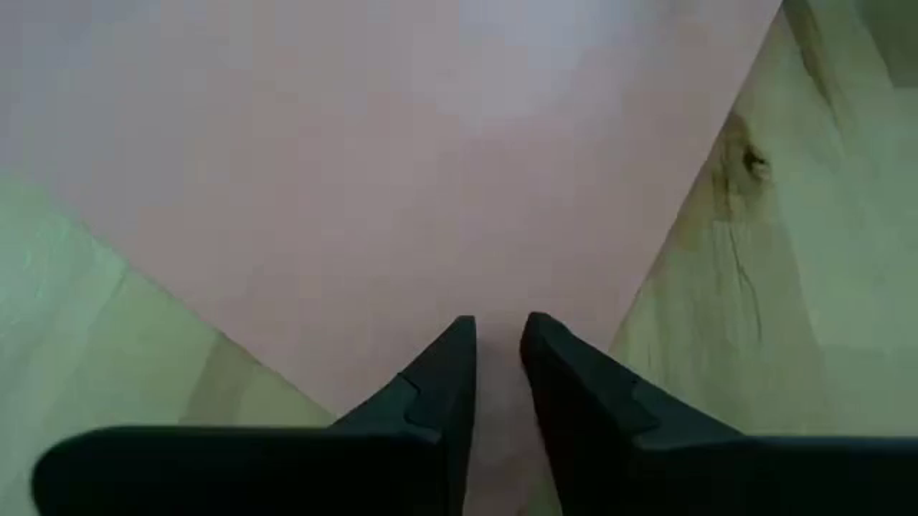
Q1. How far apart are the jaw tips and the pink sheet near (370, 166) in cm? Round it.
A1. 6

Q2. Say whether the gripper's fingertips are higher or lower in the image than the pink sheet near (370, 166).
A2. lower

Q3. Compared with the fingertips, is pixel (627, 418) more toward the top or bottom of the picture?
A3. bottom

